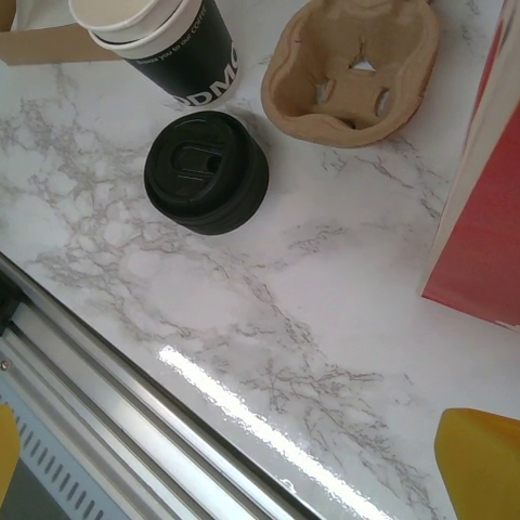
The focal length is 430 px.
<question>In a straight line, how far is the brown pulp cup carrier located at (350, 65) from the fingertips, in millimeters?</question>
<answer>306</answer>
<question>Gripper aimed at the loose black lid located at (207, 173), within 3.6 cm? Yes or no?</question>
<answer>Yes.</answer>
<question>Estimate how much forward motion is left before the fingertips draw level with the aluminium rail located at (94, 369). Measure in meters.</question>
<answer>0.227</answer>
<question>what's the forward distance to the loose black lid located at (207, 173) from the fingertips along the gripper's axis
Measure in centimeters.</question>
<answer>23.0</answer>
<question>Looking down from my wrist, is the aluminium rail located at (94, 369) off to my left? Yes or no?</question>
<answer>Yes.</answer>
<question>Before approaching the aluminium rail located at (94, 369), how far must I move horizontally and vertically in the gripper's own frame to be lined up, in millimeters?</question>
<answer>left by 116 and down by 167</answer>
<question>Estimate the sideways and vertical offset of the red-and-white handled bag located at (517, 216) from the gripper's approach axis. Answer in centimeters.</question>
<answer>right by 5.9 and up by 4.5</answer>
